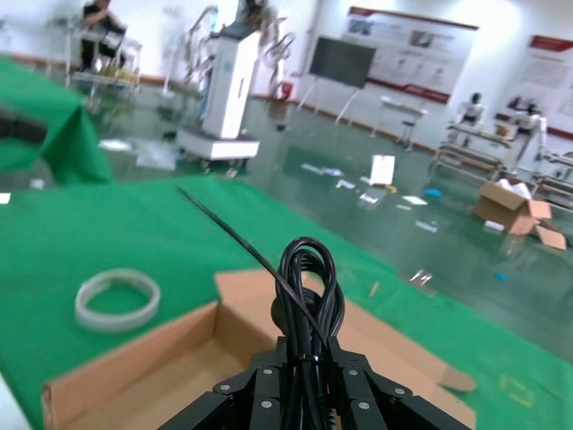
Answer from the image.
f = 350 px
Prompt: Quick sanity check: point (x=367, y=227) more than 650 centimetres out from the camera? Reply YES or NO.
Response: NO.

